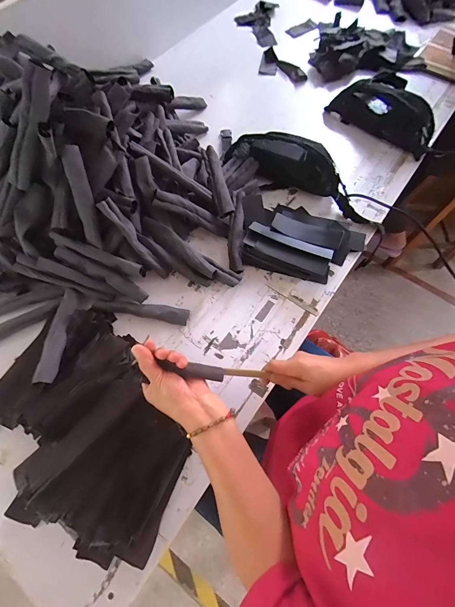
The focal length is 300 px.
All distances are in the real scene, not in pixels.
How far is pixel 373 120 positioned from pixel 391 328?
0.982 m

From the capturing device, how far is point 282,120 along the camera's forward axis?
1.044 meters

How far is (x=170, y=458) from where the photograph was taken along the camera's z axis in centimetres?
44.2

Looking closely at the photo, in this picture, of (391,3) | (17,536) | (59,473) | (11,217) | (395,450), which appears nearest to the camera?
(395,450)

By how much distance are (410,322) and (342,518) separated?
1.478 metres

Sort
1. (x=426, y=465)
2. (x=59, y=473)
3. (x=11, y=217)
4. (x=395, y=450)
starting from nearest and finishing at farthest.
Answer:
(x=426, y=465) < (x=395, y=450) < (x=59, y=473) < (x=11, y=217)

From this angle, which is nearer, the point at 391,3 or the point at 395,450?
the point at 395,450

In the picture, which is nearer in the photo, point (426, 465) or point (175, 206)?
point (426, 465)

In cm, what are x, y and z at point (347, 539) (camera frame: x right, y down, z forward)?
(9.3, 18.1, 22.9)

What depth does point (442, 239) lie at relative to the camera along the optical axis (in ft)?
4.515

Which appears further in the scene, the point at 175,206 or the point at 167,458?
the point at 175,206

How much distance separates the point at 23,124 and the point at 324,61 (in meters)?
0.874

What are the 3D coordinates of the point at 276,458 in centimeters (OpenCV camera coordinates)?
(7.5, 23.6, 45.2)

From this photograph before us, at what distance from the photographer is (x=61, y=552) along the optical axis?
0.435 metres

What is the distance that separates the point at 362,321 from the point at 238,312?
1062 millimetres

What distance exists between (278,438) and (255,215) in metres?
0.454

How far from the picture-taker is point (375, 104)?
2.620 ft

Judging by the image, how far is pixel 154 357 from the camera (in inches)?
16.24

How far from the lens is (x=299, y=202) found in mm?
728

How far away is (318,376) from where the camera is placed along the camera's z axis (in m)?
0.427

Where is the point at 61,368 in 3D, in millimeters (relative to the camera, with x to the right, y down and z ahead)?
(-276, 108, 495)

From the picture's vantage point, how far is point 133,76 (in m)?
0.888

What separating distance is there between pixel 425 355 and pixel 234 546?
296mm
